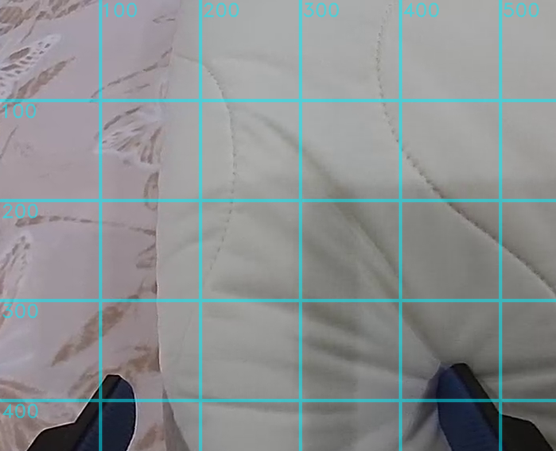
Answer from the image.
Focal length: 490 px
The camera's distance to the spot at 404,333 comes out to 4.2 inches.
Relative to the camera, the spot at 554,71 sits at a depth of 3.7 inches.
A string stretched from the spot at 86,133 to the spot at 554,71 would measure 9.5 inches.
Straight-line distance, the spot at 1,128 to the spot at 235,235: 10.0 inches.
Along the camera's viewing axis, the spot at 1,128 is 11.2 inches out.
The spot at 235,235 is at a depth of 4.3 inches.
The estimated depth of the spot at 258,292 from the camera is 4.2 inches.
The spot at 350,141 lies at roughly 4.2 inches from the camera.
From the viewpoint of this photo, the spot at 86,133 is 10.4 inches away.
